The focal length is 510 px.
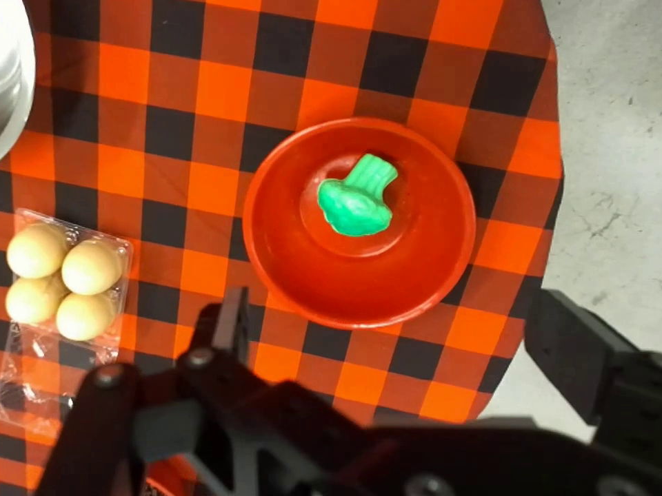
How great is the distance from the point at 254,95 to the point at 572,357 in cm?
30.9

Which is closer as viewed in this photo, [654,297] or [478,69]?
[478,69]

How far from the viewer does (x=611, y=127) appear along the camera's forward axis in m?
1.11

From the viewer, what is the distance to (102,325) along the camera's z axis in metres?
0.43

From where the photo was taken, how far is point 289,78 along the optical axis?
1.238ft

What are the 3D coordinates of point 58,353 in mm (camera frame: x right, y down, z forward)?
(-280, 109, 499)

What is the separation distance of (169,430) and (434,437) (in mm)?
57

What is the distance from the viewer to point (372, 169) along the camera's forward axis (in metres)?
0.37

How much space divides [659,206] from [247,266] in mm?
1073

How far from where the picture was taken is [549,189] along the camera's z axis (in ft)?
1.30

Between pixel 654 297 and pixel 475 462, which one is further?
pixel 654 297

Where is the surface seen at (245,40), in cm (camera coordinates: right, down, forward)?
(-6.3, -15.3, 36.9)

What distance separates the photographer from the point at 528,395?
140.4 centimetres

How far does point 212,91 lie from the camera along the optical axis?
1.265ft

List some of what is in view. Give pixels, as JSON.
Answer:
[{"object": "open clear carton", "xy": [34, 386]}]

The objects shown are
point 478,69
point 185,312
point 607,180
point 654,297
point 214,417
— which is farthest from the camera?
point 654,297

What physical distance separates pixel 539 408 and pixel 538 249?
1.16 metres

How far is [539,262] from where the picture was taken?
419 mm
